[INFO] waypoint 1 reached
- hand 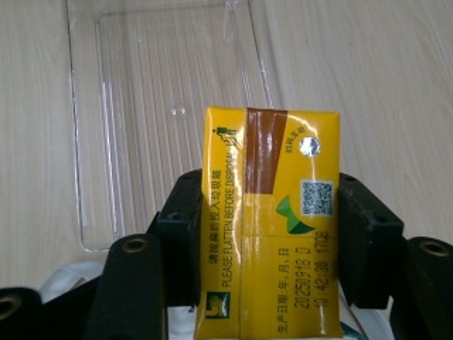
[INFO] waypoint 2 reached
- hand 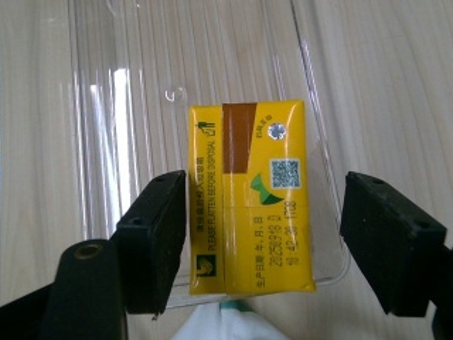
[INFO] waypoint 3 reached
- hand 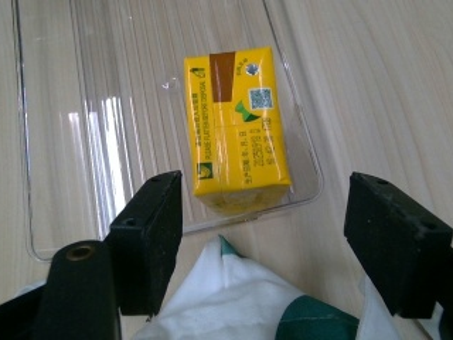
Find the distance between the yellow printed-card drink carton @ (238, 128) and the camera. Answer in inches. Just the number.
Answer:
5.0
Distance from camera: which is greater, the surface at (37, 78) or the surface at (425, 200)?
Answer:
surface at (37, 78)
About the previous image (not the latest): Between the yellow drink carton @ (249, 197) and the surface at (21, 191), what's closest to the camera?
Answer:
yellow drink carton @ (249, 197)
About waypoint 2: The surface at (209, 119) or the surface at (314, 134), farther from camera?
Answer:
surface at (314, 134)
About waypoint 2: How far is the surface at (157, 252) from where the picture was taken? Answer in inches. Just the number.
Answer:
2.9
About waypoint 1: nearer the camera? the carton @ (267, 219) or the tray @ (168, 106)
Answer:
carton
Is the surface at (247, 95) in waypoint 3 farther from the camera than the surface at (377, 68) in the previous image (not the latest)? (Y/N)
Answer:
N
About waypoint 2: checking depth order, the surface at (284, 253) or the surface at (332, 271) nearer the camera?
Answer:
surface at (284, 253)
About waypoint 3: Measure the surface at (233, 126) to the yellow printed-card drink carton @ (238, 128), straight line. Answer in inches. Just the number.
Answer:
0.1
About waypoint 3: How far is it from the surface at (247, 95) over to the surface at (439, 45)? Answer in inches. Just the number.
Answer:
8.8
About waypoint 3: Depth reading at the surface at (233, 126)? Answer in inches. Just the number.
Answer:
5.0
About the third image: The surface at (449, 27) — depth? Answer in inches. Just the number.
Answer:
10.1
